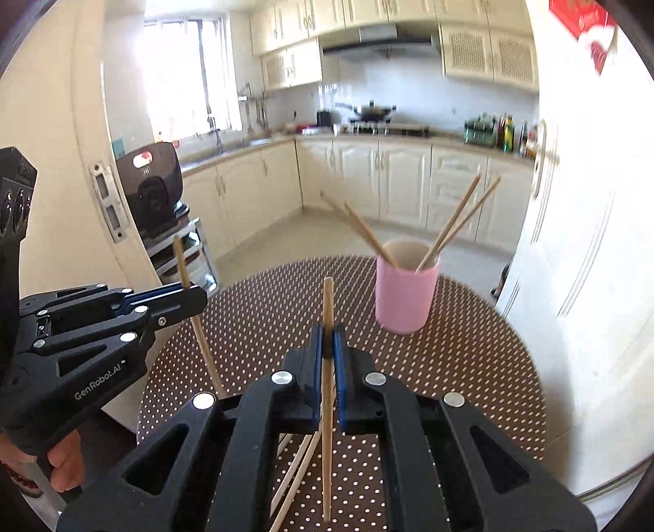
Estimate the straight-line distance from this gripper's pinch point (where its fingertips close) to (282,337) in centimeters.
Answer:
22.5

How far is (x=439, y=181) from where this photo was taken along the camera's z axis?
5.001 feet

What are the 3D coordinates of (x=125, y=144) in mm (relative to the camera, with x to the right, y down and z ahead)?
(-1455, -893, 1240)

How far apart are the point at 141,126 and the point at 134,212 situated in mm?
1329

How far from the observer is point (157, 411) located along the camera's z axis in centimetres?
23.3

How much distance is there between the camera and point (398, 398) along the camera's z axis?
0.069m

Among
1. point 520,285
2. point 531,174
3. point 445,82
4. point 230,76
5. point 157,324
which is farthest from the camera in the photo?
point 230,76

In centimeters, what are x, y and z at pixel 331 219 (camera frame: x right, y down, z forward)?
(4.9, -41.4, 216.3)

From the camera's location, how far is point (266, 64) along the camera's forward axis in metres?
1.902

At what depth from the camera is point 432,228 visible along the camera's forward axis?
5.730 feet

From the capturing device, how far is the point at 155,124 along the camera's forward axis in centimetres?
143.5

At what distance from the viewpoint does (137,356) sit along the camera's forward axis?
0.075 metres

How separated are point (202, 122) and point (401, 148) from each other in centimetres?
169.7

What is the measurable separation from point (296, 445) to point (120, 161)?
865mm

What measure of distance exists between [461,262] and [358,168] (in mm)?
1022

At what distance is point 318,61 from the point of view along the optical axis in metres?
1.664

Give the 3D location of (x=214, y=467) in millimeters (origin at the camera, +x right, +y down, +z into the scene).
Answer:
(-31, 55, 48)

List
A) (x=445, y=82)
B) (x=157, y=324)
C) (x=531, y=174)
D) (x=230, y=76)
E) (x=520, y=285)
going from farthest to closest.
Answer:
(x=230, y=76) > (x=445, y=82) > (x=531, y=174) > (x=520, y=285) > (x=157, y=324)

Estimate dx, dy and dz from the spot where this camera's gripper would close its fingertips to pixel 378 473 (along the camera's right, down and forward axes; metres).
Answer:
(0.050, 0.160, 0.048)

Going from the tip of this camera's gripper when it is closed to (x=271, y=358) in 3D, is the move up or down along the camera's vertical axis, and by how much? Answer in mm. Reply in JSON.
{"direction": "down", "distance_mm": 82}

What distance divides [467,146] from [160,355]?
5.804 feet

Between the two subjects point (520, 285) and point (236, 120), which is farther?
point (236, 120)

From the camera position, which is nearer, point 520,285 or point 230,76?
point 520,285

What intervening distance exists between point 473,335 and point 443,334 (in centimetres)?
4.7

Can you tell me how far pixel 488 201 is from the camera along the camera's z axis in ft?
4.510

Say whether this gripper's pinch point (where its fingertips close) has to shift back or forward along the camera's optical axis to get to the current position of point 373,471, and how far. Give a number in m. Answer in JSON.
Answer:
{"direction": "forward", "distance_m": 0.051}

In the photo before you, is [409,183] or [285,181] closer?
[409,183]
